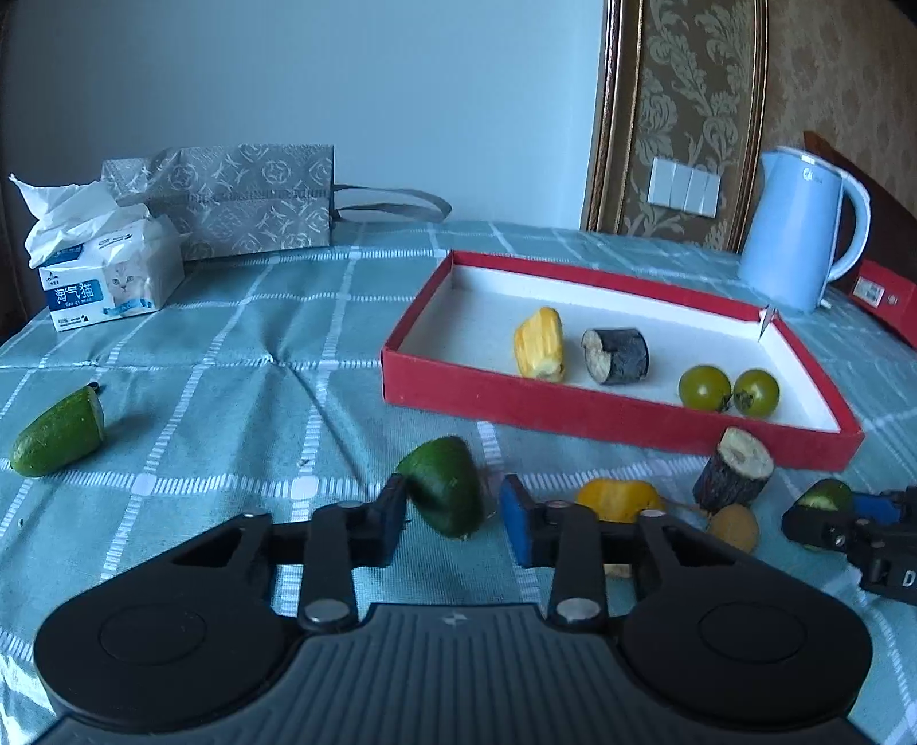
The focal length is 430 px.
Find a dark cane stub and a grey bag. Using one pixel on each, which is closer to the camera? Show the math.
Dark cane stub: at (616, 356), depth ≈ 24.3 cm
Grey bag: at (241, 201), depth ≈ 40.0 cm
Depths: 24.3 < 40.0
Closer: dark cane stub
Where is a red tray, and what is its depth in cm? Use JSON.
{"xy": [602, 413], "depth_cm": 20.8}
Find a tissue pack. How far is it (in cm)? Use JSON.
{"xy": [109, 281], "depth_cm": 27.7}
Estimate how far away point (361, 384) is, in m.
0.250
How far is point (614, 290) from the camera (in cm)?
35.7
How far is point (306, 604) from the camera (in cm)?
6.1
